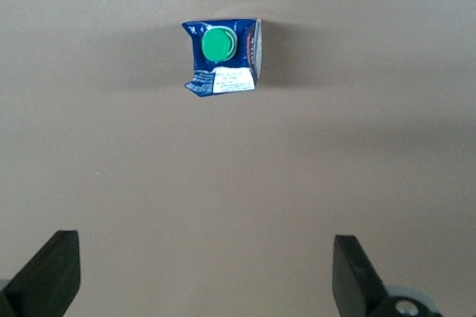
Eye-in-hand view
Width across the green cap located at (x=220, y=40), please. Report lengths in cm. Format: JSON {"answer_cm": 3.2}
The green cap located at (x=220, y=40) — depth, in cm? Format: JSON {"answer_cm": 39.9}
